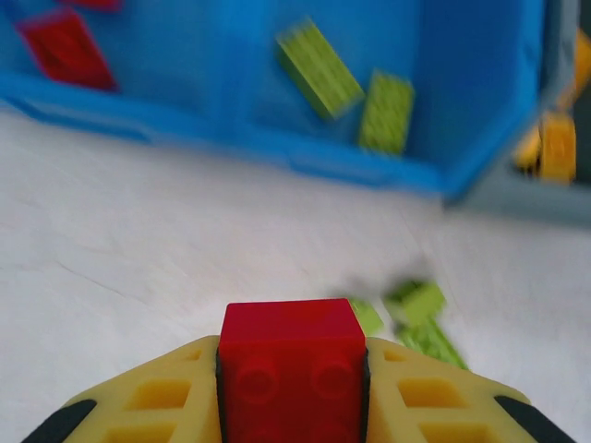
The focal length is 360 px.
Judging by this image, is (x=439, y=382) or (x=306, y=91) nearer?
(x=439, y=382)

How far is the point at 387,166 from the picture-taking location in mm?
224

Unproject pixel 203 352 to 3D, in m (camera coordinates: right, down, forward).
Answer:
(-0.019, 0.029, 0.081)

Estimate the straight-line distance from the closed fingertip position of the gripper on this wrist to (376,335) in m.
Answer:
0.20

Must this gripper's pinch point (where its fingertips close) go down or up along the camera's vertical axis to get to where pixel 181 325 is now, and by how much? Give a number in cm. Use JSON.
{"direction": "down", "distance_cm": 3.5}

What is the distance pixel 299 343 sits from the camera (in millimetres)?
70

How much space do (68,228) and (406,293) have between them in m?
0.24

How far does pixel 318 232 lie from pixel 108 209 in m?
0.15

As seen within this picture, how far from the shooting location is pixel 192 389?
0.07m

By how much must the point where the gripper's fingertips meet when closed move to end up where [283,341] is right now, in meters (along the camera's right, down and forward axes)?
(-0.002, -0.012, -0.023)

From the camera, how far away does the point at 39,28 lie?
19.9cm

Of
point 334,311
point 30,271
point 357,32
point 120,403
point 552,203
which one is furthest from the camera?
point 357,32

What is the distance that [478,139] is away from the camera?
209 mm

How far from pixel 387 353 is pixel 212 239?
0.630 ft

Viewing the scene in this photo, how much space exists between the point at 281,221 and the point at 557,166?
0.739 feet

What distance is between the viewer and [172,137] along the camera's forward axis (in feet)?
0.68

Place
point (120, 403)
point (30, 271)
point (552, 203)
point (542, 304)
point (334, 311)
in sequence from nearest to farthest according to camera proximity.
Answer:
1. point (120, 403)
2. point (334, 311)
3. point (30, 271)
4. point (552, 203)
5. point (542, 304)

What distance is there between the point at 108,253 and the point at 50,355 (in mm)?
73

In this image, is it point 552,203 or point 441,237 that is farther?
point 441,237

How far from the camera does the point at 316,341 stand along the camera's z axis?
0.230ft

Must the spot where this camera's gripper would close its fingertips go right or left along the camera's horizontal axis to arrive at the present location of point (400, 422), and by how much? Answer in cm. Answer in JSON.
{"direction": "right", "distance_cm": 1.6}

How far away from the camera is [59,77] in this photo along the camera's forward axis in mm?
204

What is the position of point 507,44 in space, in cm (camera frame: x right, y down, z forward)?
(12.1, -9.9, 19.9)

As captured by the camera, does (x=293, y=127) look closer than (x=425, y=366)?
No

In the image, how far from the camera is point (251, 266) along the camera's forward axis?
26.0 centimetres

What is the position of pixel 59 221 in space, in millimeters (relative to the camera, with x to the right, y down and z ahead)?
(-151, -1, 236)

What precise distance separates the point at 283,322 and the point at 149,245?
19.5cm
